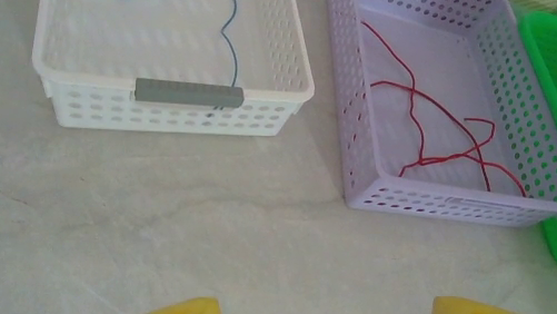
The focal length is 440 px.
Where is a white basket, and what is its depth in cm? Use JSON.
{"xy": [173, 114], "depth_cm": 36.2}
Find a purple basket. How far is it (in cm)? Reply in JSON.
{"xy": [349, 108], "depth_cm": 44.6}
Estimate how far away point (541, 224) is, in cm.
52.5
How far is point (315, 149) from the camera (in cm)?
45.1
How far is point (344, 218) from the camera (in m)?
0.42
